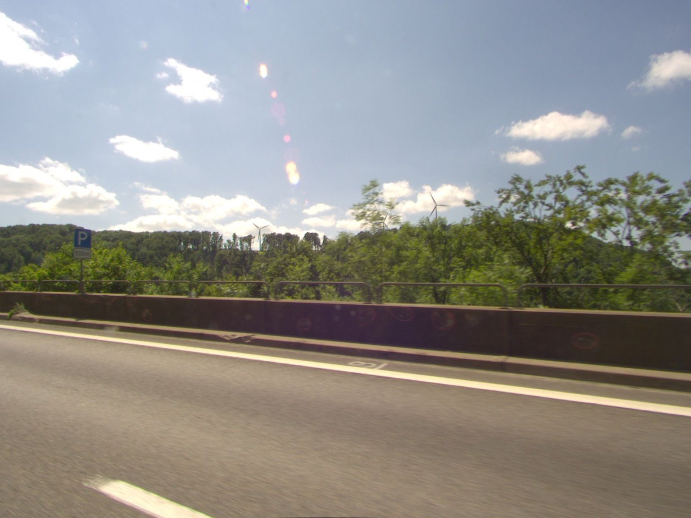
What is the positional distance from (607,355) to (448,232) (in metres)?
16.0

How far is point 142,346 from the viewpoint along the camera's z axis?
27.8 ft

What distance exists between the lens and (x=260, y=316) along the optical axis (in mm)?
9318

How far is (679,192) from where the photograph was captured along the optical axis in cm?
1490

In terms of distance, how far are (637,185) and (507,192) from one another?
4186 millimetres

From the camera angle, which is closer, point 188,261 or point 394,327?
point 394,327

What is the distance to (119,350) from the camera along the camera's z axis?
8094mm

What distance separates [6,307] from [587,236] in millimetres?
19731

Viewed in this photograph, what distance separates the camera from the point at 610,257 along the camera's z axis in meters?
13.5

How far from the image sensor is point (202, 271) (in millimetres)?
24198

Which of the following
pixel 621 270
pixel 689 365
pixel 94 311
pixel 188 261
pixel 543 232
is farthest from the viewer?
pixel 188 261

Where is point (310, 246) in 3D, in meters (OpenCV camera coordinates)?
(-1.98, -0.67, 23.55)

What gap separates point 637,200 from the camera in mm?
14855

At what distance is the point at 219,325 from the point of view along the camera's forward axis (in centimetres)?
985

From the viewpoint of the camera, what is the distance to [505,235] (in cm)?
1752

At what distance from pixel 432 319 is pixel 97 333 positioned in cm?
821

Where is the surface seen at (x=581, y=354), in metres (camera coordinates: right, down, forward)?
(3.47, 1.35, 6.41)

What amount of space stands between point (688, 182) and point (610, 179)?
101 inches

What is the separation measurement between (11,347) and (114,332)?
7.43 ft

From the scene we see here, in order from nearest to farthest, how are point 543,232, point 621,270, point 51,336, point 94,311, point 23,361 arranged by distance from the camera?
point 23,361
point 51,336
point 94,311
point 621,270
point 543,232

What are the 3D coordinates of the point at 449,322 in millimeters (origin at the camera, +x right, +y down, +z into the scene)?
(1776, 1052, 7359)

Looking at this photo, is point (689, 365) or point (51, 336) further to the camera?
point (51, 336)
